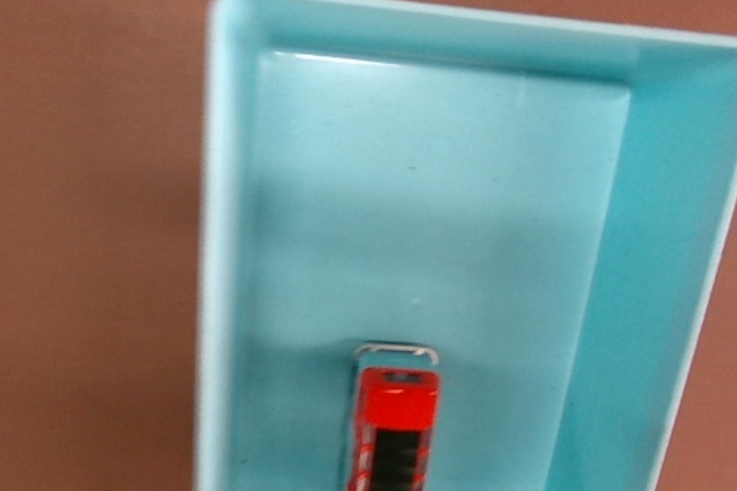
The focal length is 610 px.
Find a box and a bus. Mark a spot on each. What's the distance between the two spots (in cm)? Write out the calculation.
Box: pixel (211, 307), depth ≈ 29.8 cm
Bus: pixel (391, 452), depth ≈ 34.9 cm
Offset across the image ≈ 12.7 cm
Depth offset = 34.9 − 29.8 = 5.1 cm
Total distance = √(offset across the image² + depth offset²) = √(12.7² + 5.1²) = 13.7 cm
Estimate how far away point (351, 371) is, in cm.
40.1
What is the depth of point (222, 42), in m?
0.263
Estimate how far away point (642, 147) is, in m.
0.346
